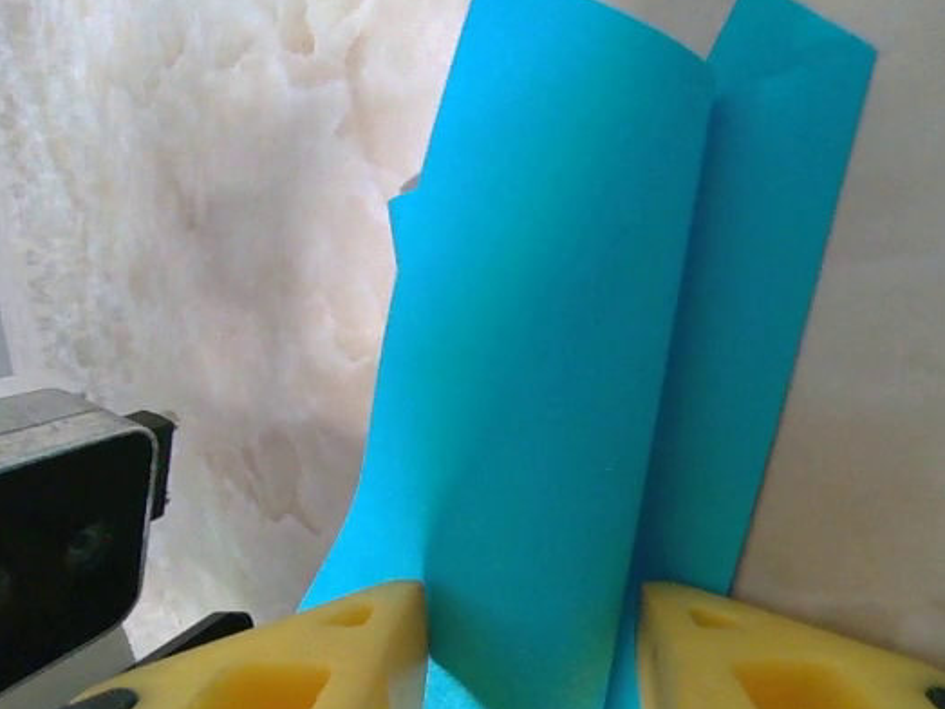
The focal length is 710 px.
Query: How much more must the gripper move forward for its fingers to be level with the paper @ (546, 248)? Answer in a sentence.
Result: Counting only the direction the gripper points, the paper @ (546, 248) is ahead of the jaw tips by 0.005 metres.
